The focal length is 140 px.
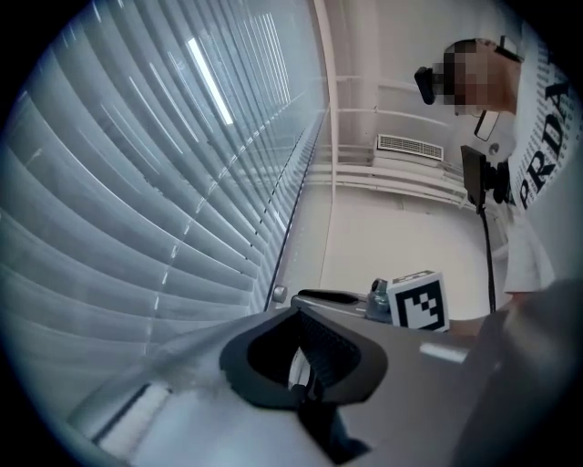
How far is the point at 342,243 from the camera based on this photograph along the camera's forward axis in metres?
1.608

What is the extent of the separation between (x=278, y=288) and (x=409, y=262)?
186.9 centimetres

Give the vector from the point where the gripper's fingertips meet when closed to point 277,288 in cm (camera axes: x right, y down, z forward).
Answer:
(-3.6, 4.0, 11.4)

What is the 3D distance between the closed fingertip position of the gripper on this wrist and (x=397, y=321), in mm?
98

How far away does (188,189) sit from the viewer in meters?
0.098

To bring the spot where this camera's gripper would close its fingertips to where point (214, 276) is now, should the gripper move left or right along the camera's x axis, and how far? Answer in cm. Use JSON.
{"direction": "left", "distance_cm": 9.8}

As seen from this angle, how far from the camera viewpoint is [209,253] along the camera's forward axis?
0.130 meters

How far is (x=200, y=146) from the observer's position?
3.94 inches

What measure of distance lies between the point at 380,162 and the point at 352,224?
0.923 meters

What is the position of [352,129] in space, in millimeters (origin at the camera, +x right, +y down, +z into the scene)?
(873, -1585, 1686)

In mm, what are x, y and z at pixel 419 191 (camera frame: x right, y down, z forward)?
(1747, -587, 1479)

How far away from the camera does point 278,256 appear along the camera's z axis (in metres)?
0.240

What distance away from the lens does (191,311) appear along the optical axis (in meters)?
0.108

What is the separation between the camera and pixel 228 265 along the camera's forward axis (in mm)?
159

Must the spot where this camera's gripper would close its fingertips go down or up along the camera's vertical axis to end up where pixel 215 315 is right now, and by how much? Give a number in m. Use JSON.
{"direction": "down", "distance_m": 0.044}

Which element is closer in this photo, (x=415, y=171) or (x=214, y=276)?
(x=214, y=276)

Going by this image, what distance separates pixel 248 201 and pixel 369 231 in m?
1.818

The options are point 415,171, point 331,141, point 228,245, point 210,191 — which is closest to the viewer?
point 210,191

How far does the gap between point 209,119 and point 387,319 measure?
0.272 m

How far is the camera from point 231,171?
14.5 cm

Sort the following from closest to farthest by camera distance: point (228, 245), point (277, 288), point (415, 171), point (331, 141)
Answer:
point (228, 245) < point (277, 288) < point (331, 141) < point (415, 171)

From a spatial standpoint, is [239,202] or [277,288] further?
[277,288]

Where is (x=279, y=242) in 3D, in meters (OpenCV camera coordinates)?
(-0.027, 0.015, 0.251)

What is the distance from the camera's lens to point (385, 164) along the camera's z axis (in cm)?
149.9

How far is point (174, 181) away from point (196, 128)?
54 millimetres

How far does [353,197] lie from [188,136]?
221.6 centimetres

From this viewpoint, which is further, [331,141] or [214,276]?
[331,141]
